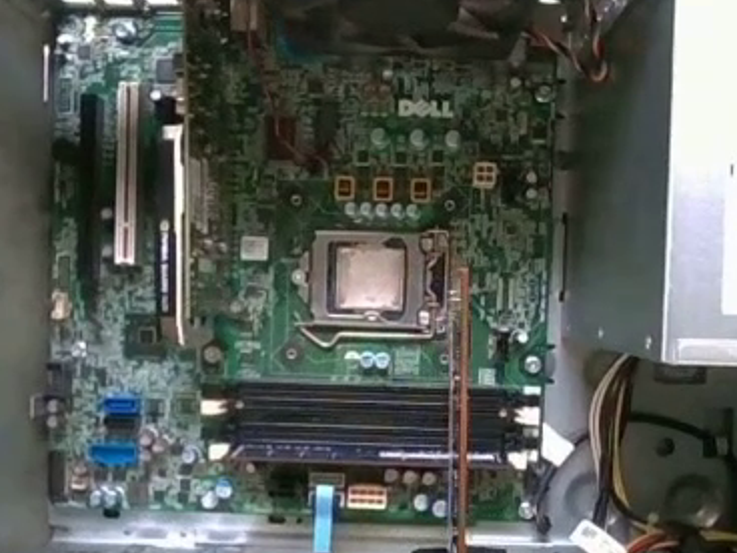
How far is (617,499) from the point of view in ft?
1.239

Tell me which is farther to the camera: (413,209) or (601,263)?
(413,209)

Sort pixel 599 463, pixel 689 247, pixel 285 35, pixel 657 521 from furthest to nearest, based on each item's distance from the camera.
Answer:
pixel 599 463
pixel 657 521
pixel 285 35
pixel 689 247

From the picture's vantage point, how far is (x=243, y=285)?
393 millimetres

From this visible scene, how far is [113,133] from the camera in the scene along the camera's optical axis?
1.295ft

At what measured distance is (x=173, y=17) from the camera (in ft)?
1.304

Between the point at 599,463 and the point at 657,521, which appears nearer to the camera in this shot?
the point at 657,521

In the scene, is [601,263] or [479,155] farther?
[479,155]

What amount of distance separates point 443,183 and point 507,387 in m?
0.104

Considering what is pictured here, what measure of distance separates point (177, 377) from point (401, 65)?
0.189m

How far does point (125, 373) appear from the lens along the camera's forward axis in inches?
15.46

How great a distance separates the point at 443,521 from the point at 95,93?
0.273 meters

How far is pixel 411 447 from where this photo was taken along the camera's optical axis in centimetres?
37.3

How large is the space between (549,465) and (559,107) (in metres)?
0.178

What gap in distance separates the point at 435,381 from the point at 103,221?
0.586ft

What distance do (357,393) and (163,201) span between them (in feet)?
0.426

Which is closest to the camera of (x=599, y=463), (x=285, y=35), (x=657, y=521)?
(x=285, y=35)

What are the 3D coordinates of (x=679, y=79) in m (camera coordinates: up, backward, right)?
(0.061, -0.245, 0.096)

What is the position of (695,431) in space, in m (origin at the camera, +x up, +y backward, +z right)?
(-0.078, -0.389, 0.166)

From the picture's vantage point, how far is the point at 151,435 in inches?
15.15

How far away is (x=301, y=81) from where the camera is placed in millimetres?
395

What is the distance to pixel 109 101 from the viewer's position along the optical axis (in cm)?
39.6

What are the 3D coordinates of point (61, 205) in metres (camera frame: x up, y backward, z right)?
(0.034, -0.395, -0.150)
